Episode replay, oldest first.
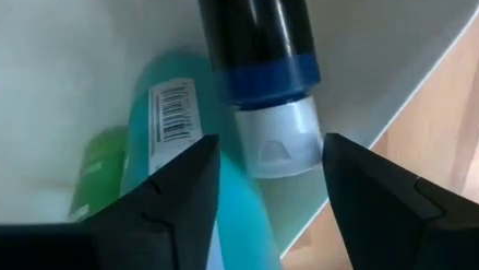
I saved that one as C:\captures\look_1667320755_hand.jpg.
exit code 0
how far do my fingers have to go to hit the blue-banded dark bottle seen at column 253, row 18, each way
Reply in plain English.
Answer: For the tool tip to get to the blue-banded dark bottle seen at column 253, row 18, move it 0.008 m to the left, 0.039 m up and 0.006 m forward.
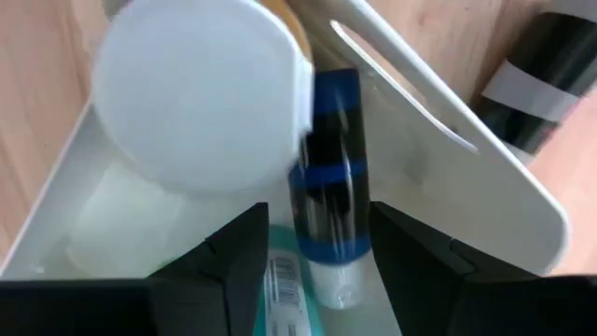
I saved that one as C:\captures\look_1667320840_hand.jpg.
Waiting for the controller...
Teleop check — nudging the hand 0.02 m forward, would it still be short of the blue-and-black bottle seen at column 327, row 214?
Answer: no
